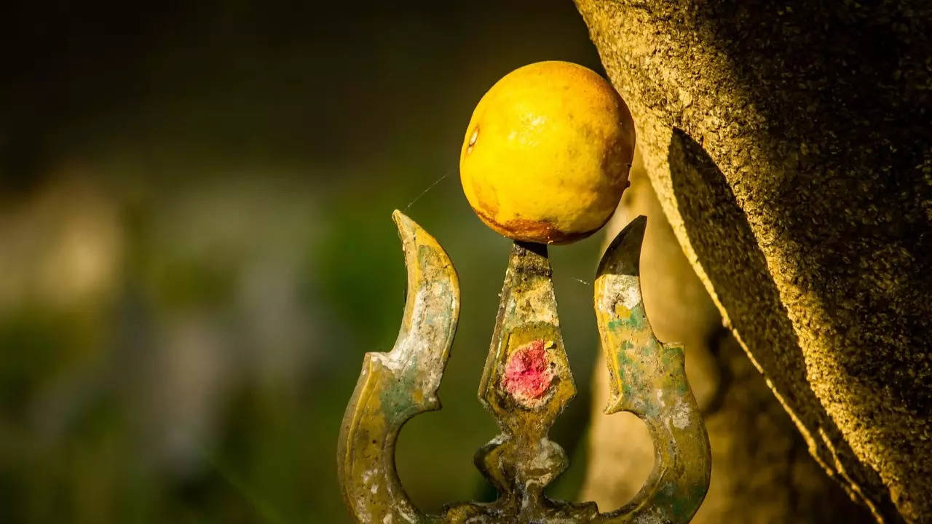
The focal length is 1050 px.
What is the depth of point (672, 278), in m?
0.350
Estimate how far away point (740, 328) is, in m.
0.341
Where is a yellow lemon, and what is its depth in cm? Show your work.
Location: (547, 153)
Opposite edges: (508, 237), (586, 69)
Size in pixels = √((586 − 508)² + (237 − 69)²) = 185 px
True size ≈ 4.4 cm
Depth = focal length × true size / size in pixels = 1050 × 4.4 / 185 = 25.0 cm
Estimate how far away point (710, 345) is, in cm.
34.6
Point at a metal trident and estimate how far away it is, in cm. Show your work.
Location: (522, 393)
Opposite edges: (357, 390), (695, 401)
Size in pixels = √((695 − 357)² + (401 − 390)²) = 338 px
True size ≈ 8.6 cm
Depth = focal length × true size / size in pixels = 1050 × 8.6 / 338 = 26.7 cm
